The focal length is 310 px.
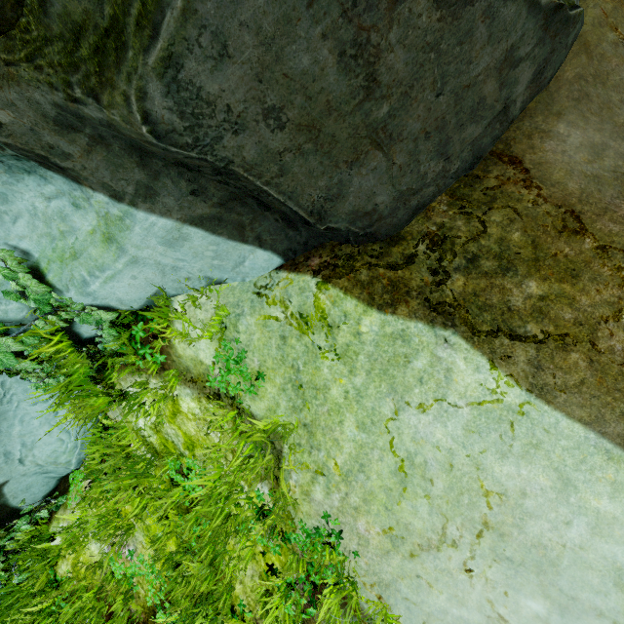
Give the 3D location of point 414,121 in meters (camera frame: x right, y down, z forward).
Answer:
(0.67, -1.24, 2.04)

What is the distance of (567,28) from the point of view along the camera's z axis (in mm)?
2027

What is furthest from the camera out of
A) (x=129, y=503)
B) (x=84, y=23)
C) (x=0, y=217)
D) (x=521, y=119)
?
(x=129, y=503)

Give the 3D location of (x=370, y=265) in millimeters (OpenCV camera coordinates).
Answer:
(518, -407, 2740)

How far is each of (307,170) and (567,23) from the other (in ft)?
6.22

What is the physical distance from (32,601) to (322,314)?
17.8 ft

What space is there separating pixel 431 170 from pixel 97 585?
20.5 feet

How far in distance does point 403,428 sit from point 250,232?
2145 mm

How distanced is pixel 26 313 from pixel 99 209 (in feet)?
4.23

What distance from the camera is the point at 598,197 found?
2.71 metres

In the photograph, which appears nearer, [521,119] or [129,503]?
[521,119]

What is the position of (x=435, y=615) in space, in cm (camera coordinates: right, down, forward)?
(103, 254, 261)

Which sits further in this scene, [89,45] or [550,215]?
[550,215]

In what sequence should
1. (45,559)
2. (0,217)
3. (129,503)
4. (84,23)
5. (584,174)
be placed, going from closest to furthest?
(84,23), (0,217), (584,174), (129,503), (45,559)

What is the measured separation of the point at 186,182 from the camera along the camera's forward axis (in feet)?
7.42

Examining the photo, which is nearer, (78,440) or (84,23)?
(84,23)

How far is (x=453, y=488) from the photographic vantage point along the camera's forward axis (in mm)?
2566

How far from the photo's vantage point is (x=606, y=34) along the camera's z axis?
9.12ft

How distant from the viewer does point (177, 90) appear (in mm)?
1546

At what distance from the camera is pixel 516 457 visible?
96.0 inches

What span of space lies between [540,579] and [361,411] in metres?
1.77

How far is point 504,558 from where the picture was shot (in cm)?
244

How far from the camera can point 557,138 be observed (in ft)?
9.11
